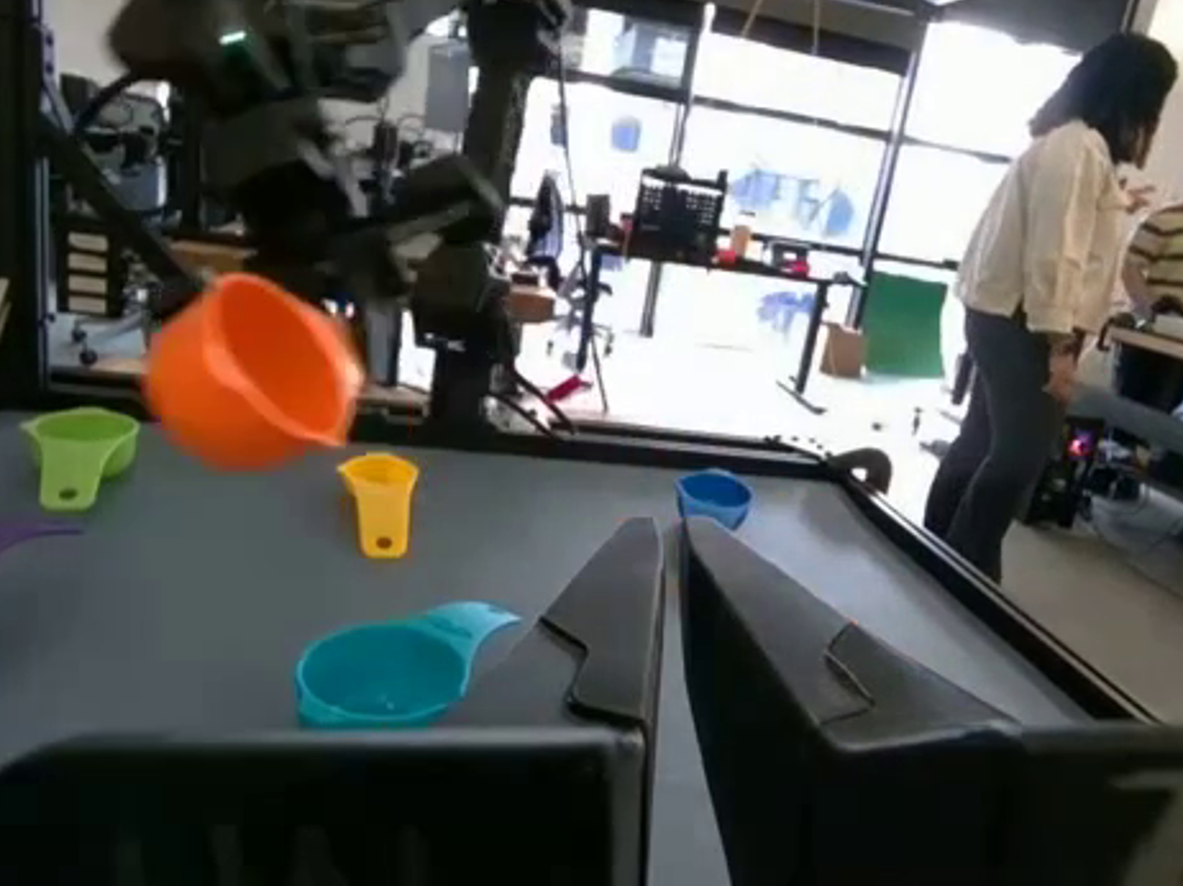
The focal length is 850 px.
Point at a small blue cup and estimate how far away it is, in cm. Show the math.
Position in the image: (718, 498)
Edges: (676, 486), (747, 506)
Apparent span = √((747 - 676)² + (506 - 486)²) = 74 px
Actual span ≈ 5.8 cm
Distance from the camera = focal length × actual span / apparent span = 850 × 5.8 / 74 = 66.6 cm
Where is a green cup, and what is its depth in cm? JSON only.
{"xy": [80, 446], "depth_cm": 56.0}
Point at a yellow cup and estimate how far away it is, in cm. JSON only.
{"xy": [382, 477], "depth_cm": 60.6}
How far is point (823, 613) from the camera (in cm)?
7.9
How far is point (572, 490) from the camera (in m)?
0.730
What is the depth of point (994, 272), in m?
2.038
